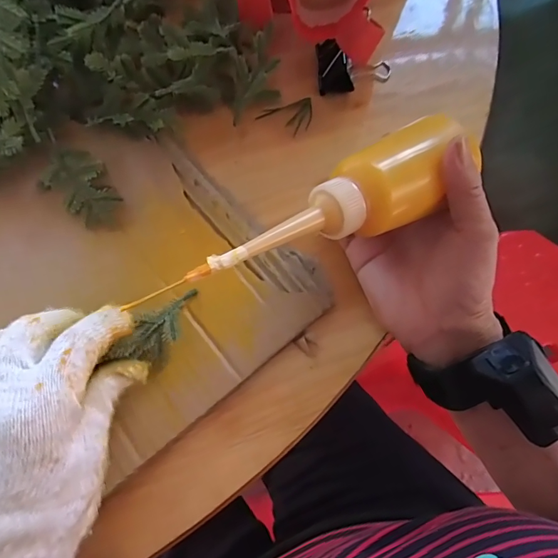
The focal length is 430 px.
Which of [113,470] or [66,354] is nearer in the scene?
[66,354]

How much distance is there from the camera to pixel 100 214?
0.31 m

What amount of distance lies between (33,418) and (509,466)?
0.28 meters

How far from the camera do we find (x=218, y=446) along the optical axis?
0.27 meters

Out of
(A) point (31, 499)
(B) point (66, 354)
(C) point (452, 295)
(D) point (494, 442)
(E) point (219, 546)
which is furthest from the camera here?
(E) point (219, 546)

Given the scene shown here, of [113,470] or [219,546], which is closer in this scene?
[113,470]

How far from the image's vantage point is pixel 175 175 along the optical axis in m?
0.33

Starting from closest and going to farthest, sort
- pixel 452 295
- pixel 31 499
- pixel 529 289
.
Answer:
pixel 31 499 < pixel 452 295 < pixel 529 289

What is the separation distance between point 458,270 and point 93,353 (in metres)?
0.20

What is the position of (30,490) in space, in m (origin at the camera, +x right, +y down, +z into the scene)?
(-0.107, 0.091, 0.186)

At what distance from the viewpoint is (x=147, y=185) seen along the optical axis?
331mm

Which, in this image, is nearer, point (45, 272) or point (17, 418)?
point (17, 418)

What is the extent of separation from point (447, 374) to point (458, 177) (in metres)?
0.11

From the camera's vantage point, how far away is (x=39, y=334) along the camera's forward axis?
0.22 meters

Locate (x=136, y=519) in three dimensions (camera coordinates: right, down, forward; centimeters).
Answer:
(-8.5, 14.3, 25.8)

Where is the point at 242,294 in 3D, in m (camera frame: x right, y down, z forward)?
(-0.025, 0.010, 0.297)

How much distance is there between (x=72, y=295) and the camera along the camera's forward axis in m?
0.30

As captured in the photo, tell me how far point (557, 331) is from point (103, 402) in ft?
1.85

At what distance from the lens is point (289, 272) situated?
30.3cm

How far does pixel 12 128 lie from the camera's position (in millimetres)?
303

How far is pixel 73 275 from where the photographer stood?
30.5 centimetres

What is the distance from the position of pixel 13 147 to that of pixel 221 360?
205 millimetres

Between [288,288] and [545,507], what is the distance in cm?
22.0
